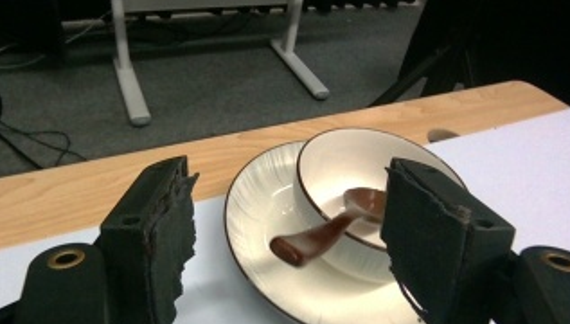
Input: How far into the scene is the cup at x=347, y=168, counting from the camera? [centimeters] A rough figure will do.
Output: Approximately 30 centimeters
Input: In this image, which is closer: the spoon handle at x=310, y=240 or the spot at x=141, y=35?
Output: The spoon handle at x=310, y=240
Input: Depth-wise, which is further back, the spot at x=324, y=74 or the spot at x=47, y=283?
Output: The spot at x=324, y=74
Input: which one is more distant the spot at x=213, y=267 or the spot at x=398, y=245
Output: The spot at x=213, y=267
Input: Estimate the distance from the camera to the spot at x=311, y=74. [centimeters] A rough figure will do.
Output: Approximately 173 centimeters
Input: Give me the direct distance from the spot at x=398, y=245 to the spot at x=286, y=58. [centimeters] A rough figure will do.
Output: Approximately 177 centimeters
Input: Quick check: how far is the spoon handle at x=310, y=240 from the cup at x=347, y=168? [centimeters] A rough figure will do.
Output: Approximately 14 centimeters
